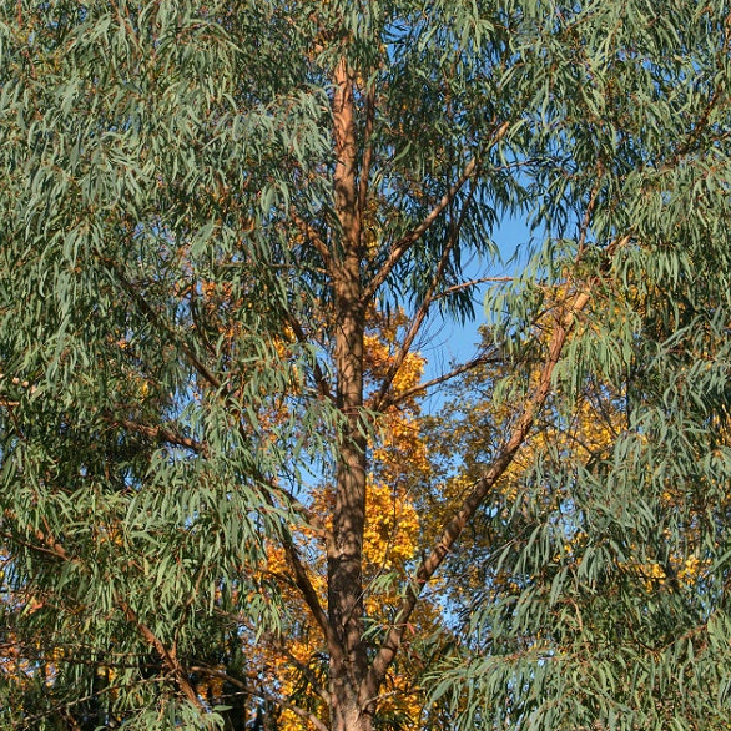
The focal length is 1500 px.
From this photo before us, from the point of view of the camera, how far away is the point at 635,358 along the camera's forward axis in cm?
750

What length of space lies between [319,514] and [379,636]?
456 centimetres

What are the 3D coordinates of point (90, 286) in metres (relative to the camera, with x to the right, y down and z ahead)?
(-1.22, -0.35, 6.64)

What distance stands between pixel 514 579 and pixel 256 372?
5.33 ft

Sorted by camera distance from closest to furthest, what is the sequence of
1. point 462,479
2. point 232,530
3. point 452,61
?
point 232,530
point 452,61
point 462,479

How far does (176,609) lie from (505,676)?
1.52 meters

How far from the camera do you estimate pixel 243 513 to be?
6624mm

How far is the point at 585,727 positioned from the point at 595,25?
10.6ft

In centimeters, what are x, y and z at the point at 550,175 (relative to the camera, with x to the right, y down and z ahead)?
(97, -100, 784)

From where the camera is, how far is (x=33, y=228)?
6.71 meters

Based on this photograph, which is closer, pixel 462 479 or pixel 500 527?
pixel 500 527

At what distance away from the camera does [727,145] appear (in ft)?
24.3

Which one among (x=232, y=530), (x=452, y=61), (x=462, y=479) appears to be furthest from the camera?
(x=462, y=479)

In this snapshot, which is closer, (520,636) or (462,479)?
(520,636)

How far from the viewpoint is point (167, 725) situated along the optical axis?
22.7 feet

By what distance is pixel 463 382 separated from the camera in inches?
351

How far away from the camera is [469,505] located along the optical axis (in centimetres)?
793

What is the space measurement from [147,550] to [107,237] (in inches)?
56.7

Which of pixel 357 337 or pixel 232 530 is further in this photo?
pixel 357 337

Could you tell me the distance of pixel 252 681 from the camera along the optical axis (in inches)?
331

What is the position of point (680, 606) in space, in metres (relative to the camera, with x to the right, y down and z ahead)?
(1.42, 1.08, 6.98)

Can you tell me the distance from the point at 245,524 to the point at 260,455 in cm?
31

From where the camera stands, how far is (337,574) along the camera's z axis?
810 cm
